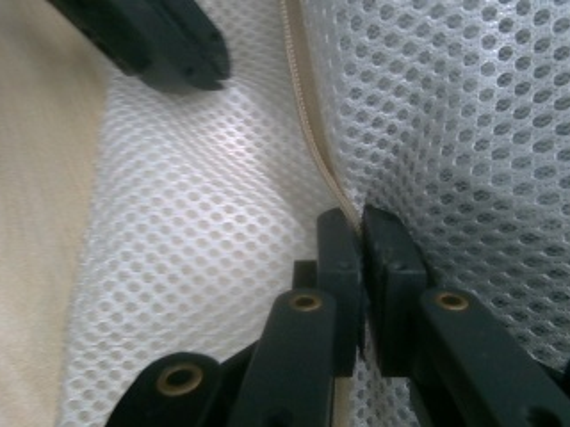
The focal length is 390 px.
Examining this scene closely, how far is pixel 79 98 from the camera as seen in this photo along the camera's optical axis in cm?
13.3

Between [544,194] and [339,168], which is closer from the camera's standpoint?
[544,194]

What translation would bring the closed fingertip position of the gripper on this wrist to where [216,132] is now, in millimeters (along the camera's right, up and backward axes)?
(-39, 31, -8)

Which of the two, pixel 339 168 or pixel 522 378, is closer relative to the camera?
pixel 522 378

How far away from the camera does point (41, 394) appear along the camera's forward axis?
0.377 feet

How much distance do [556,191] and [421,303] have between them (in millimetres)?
34

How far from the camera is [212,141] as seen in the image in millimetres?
118

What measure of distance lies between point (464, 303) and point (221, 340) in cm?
6.0

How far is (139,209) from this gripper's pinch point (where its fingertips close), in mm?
65

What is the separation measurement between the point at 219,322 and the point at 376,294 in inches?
1.68

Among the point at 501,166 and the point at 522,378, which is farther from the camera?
the point at 501,166

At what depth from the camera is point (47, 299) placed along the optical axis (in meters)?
0.120

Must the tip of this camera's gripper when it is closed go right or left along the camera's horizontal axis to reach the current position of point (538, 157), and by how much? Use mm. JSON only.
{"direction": "right", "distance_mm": 30}

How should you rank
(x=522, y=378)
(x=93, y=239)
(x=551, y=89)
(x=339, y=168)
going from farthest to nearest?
1. (x=93, y=239)
2. (x=339, y=168)
3. (x=551, y=89)
4. (x=522, y=378)

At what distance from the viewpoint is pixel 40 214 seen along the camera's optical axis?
0.410 ft

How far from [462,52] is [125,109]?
0.106 metres

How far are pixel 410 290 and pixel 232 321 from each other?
0.158 feet

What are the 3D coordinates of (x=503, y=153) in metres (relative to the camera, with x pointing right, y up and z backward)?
(0.044, 0.012, -0.074)

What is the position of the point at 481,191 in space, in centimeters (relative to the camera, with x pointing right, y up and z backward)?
(4.0, 0.5, -7.5)

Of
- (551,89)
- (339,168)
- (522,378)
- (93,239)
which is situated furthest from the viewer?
(93,239)

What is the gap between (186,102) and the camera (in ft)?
0.435

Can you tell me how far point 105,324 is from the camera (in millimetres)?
99

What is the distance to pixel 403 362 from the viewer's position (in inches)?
2.89

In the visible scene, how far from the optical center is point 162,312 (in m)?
0.099

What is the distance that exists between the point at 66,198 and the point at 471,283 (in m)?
0.119

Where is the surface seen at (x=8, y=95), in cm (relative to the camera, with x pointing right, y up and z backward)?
(-8.9, 3.8, -13.2)

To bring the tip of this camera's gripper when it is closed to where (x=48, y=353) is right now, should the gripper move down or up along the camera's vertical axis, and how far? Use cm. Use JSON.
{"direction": "down", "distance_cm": 3.4}
